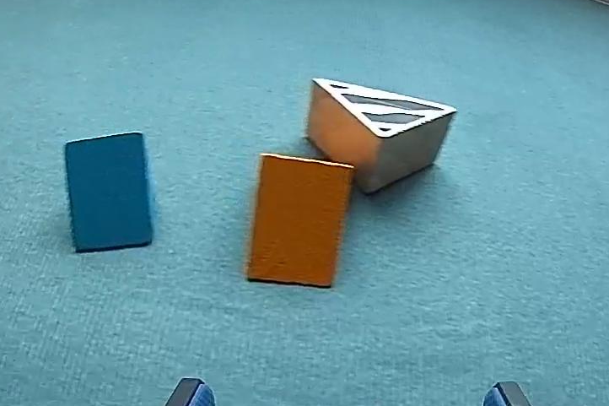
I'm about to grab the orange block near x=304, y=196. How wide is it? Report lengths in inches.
It measures about 1.2 in.
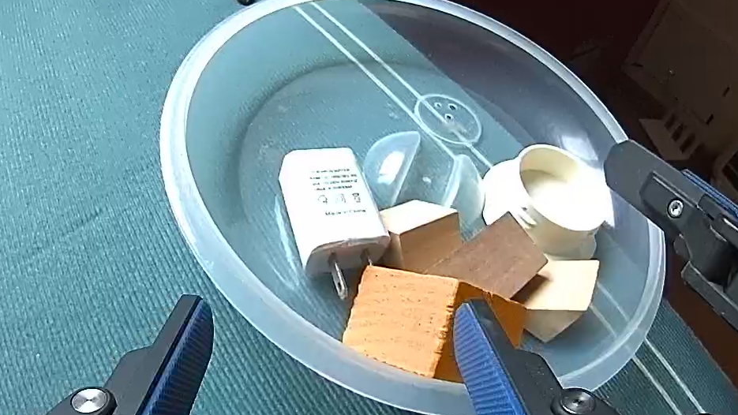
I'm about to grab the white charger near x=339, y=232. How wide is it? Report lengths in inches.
It measures about 1.3 in.
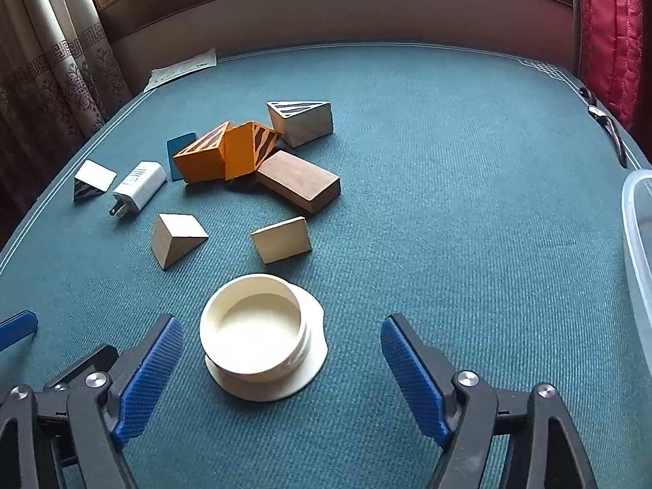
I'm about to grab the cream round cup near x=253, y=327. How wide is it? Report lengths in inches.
It measures about 1.9 in.
